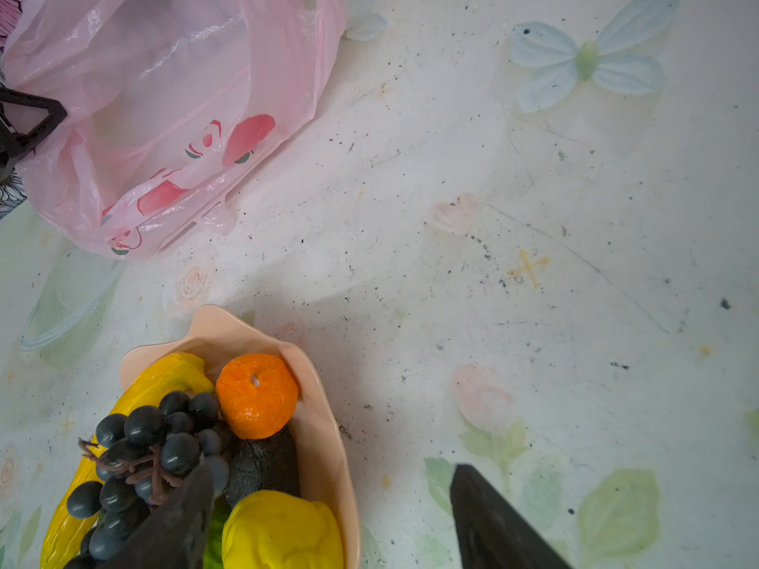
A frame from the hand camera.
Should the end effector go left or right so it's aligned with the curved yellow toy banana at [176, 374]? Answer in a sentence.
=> With the gripper as reference, the curved yellow toy banana at [176, 374] sits to the left.
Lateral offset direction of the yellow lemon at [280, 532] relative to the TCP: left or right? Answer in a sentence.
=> With the gripper as reference, the yellow lemon at [280, 532] sits to the left.
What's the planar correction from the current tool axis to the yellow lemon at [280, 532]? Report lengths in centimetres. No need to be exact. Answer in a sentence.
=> In the end effector's frame, pointing the fingers straight at the yellow lemon at [280, 532] calls for a shift of 3 cm left and 9 cm down.
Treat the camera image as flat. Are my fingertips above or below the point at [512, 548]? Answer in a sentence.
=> The fingertips appear above the point at [512, 548] in the camera image.
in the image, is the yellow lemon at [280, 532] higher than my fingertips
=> No.
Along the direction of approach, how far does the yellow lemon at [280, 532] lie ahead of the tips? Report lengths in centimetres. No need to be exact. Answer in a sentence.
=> Along the gripper's pointing direction, the yellow lemon at [280, 532] lies ahead of the fingertips by 3 cm.
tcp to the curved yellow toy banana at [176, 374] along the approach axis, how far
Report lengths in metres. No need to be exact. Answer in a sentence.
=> For the fingertips to be even with the curved yellow toy banana at [176, 374], the arm must advance 0.12 m.
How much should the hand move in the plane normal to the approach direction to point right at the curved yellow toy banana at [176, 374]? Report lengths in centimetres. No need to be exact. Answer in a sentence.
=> To center the curved yellow toy banana at [176, 374] on the tool axis, the gripper moves 12 cm left and 7 cm down.
